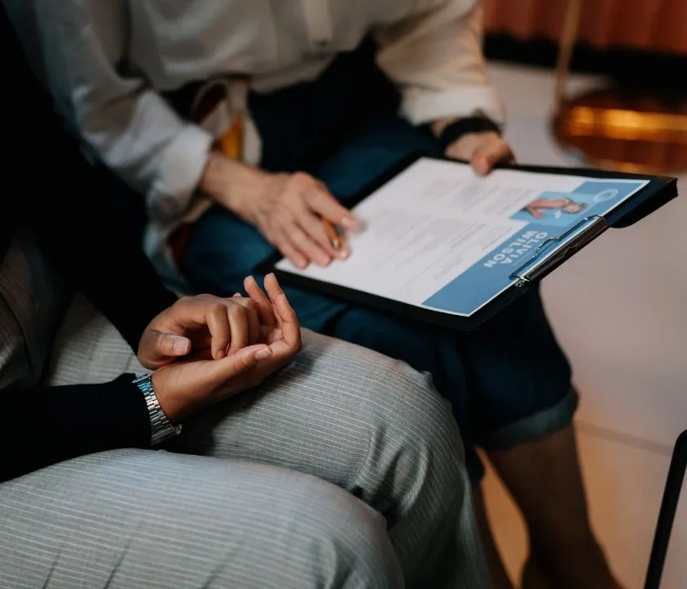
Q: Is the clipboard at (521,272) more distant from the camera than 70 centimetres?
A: Yes
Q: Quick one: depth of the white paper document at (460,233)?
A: 108.1 centimetres
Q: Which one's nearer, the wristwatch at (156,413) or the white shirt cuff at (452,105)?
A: The wristwatch
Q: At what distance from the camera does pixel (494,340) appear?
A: 112.3 centimetres
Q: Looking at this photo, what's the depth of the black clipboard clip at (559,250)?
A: 97.6 centimetres
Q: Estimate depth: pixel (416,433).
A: 96.5 centimetres
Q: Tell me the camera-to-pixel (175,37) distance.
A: 116.2 centimetres
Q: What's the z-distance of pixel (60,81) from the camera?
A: 116.6 centimetres
